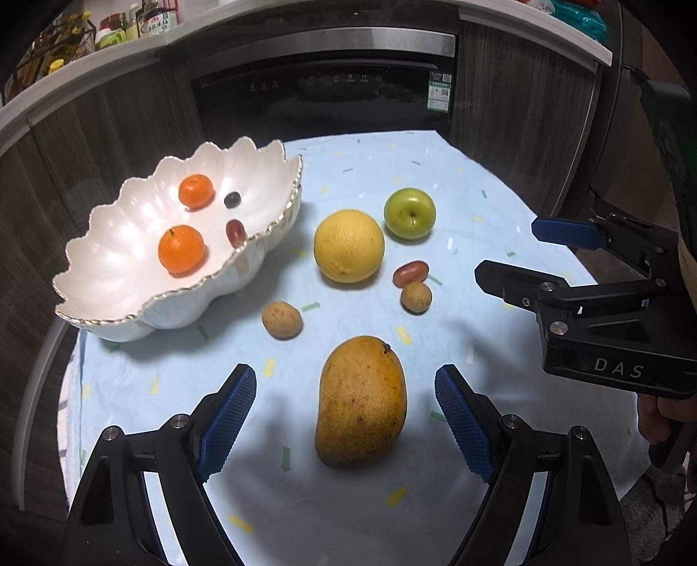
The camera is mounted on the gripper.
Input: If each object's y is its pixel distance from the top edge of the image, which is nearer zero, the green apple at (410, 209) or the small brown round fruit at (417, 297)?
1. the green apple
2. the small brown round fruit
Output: 1. the green apple
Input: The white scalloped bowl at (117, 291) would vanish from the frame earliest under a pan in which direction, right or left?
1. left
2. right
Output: 2. right
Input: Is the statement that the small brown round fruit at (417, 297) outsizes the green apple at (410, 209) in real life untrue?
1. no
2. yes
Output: 2. yes
